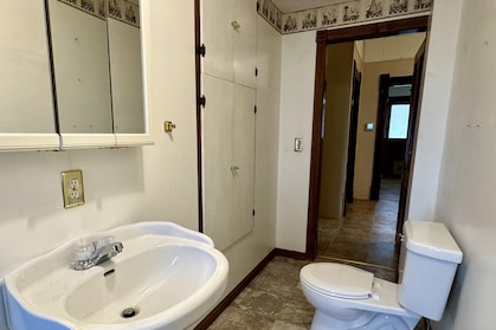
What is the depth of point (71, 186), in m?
1.082
